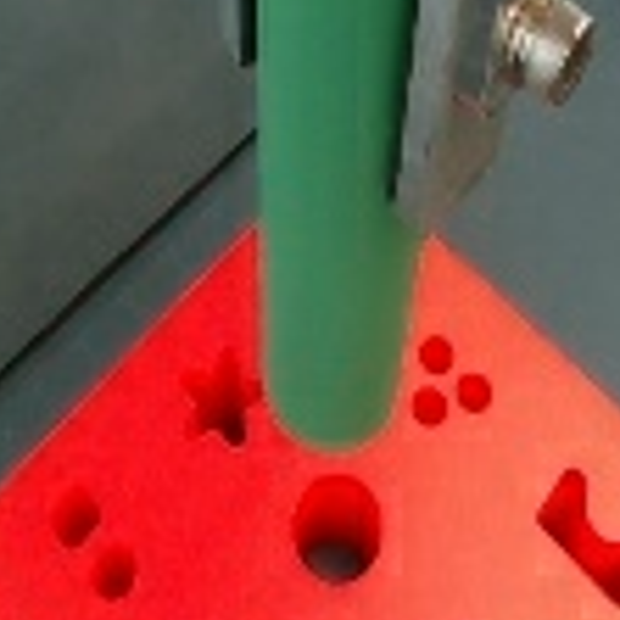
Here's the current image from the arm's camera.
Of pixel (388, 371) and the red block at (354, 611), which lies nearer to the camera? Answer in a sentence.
In the comparison between pixel (388, 371) and the red block at (354, 611), the closer to the camera is pixel (388, 371).
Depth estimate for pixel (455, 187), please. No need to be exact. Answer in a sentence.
The camera is separated from pixel (455, 187) by 135 millimeters.
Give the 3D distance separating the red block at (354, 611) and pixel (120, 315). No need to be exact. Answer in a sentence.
Taking depth into account, the red block at (354, 611) and pixel (120, 315) are 184 millimeters apart.
